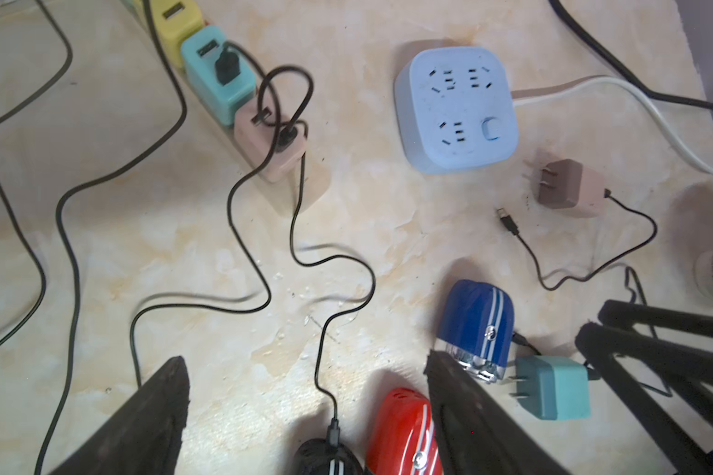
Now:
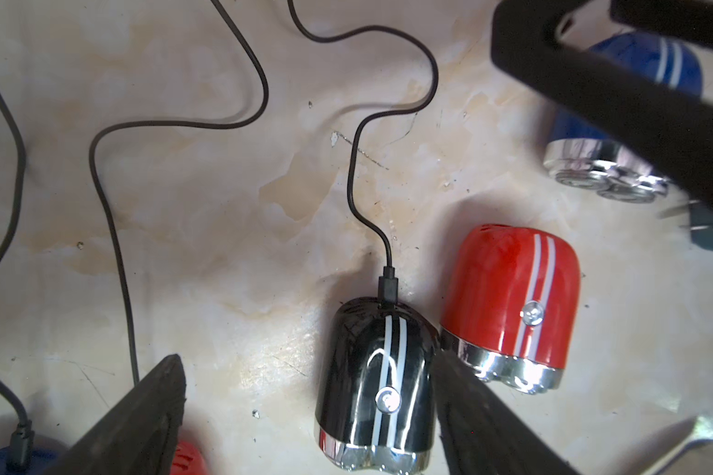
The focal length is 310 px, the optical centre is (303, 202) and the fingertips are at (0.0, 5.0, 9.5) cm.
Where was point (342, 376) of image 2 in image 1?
out of view
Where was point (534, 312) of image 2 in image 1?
[420, 459]
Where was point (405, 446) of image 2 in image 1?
out of view
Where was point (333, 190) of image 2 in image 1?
[302, 357]
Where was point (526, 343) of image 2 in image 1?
out of view
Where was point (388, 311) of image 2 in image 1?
[332, 456]
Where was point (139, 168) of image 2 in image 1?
[165, 332]
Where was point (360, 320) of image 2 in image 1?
[313, 461]
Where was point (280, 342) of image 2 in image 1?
[252, 472]
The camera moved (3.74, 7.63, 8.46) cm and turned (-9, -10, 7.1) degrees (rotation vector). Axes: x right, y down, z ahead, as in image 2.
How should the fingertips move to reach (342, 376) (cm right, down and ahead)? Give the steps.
Same point in image 1: out of view, so can't triangulate
Depth ≈ 13.7 cm
Right of the camera ≈ 1.7 cm
Down from the camera ≈ 7.2 cm
From the fingertips = (right, down, depth) - fingertips = (1.7, 7.2, 13.7) - (0.0, 5.0, 9.5) = (1.7, 2.2, 4.2) cm
Between the fingers? no
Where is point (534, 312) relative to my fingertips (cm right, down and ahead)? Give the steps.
Same point in image 1: (420, 459)
Lens distortion: small, but non-square pixels can throw off triangulation
Depth ≈ 13.7 cm
Right of the camera ≈ 10.2 cm
Down from the camera ≈ 4.6 cm
From the fingertips = (right, down, depth) - fingertips = (10.2, 4.6, 13.7) - (0.0, 5.0, 9.5) = (10.2, -0.4, 4.2) cm
Between the fingers? no
